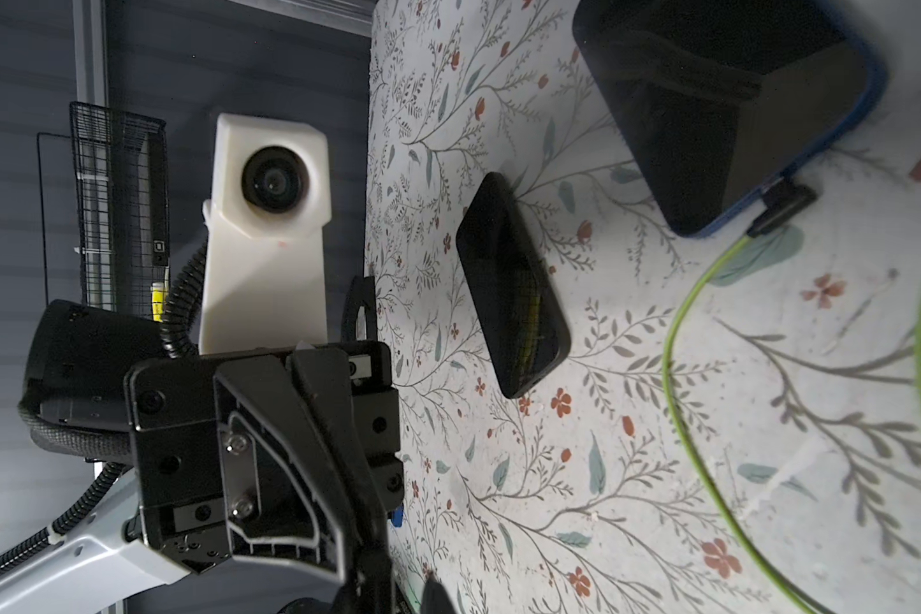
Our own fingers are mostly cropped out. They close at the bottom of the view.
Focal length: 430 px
Is the gripper pointing at the green lead tightly enough, meaning within 5 centimeters?
=> no
How much space is there between your fingertips and the black angled plug? Tell me briefly.
=> Estimated at 17.6 centimeters.
What is the depth value of the green lead? Tell me briefly.
=> The green lead sits about 18.8 centimeters away.
